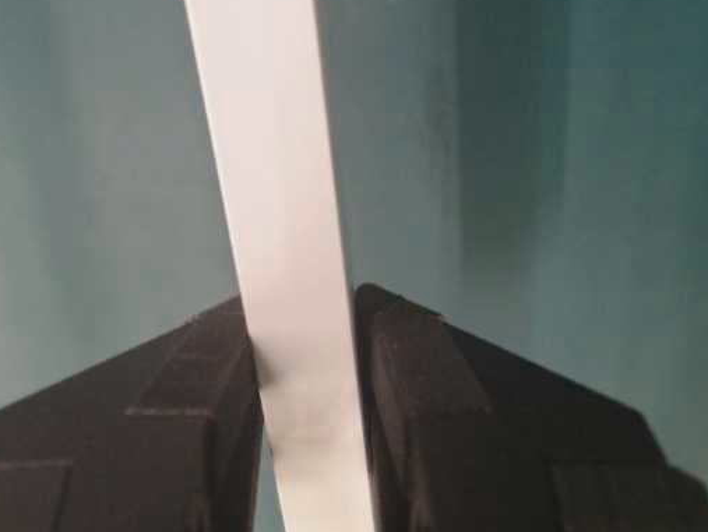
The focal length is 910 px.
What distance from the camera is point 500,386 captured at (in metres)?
0.100

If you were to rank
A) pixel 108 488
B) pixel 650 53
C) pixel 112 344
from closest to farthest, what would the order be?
1. pixel 108 488
2. pixel 650 53
3. pixel 112 344

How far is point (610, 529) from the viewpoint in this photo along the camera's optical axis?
78 millimetres

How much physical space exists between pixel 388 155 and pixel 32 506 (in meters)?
0.216

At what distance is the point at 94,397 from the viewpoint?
3.73 inches

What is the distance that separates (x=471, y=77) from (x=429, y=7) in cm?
2.4

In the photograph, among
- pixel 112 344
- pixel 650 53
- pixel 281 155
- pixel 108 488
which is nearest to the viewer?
pixel 108 488

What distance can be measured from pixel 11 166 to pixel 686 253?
8.76 inches

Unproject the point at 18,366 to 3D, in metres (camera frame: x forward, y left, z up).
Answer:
(0.338, 0.127, -0.038)

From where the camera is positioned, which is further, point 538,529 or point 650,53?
point 650,53

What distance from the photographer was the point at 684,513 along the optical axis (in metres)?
0.079

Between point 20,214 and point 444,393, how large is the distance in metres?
0.245

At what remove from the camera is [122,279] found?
31.7 centimetres

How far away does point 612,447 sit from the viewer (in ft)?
0.273

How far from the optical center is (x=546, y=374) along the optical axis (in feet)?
0.341

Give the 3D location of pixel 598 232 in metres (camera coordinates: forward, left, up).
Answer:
(0.295, -0.078, 0.011)

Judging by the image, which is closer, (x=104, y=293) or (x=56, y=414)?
(x=56, y=414)

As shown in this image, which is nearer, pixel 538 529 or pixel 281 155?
pixel 538 529

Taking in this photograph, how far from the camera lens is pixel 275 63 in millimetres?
104

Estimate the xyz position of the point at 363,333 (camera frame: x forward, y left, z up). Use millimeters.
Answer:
(135, -1, -10)

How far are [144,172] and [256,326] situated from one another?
0.190 m

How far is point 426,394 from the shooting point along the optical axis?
98mm
